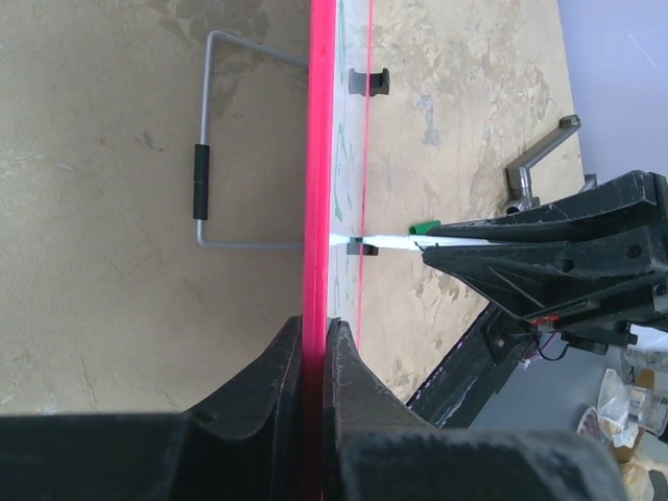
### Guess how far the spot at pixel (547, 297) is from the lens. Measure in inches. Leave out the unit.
10.6

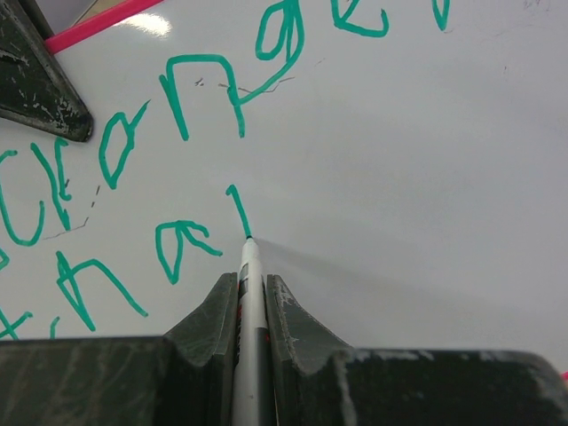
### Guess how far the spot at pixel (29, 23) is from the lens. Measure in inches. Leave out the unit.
5.4

